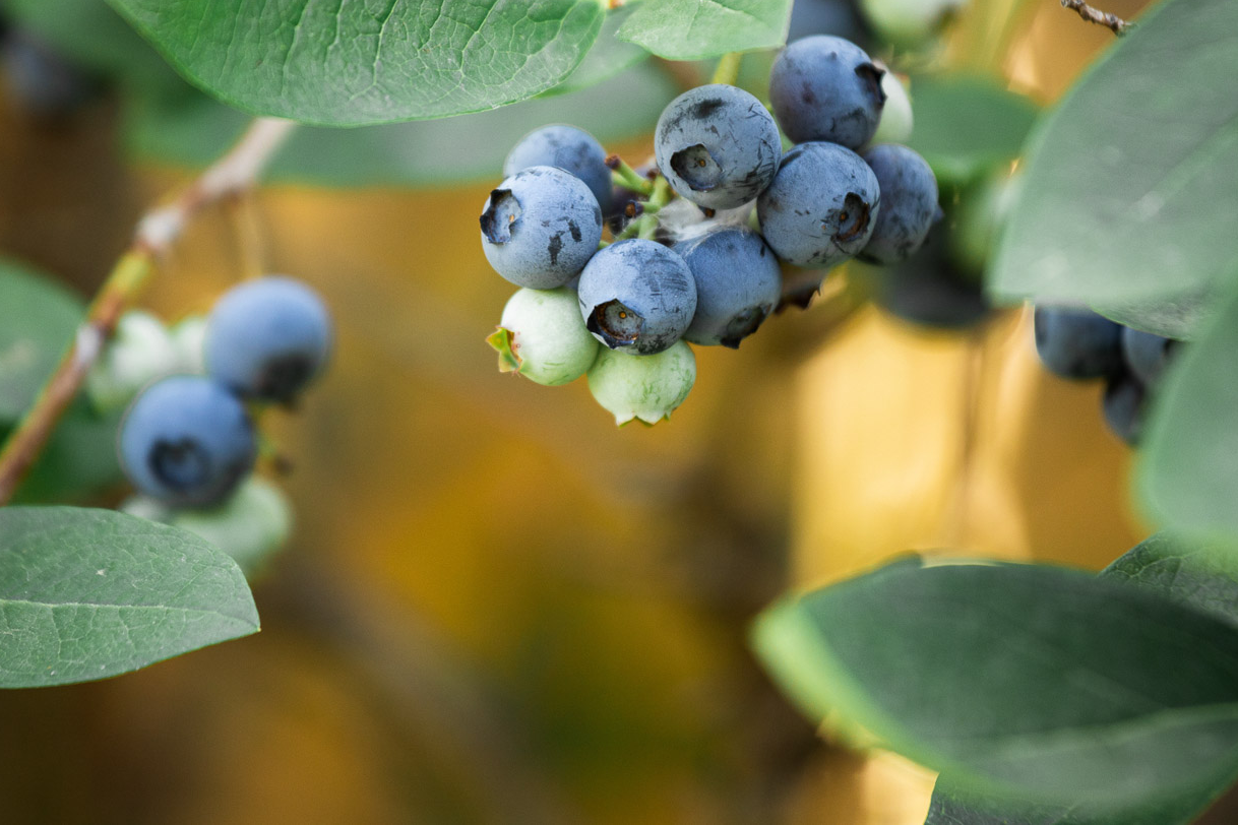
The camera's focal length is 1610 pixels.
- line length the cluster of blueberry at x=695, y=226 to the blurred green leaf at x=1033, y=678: 5.9 centimeters
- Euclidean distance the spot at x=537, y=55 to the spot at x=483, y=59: 0.6 centimeters
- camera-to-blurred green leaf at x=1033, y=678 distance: 14.1 centimeters
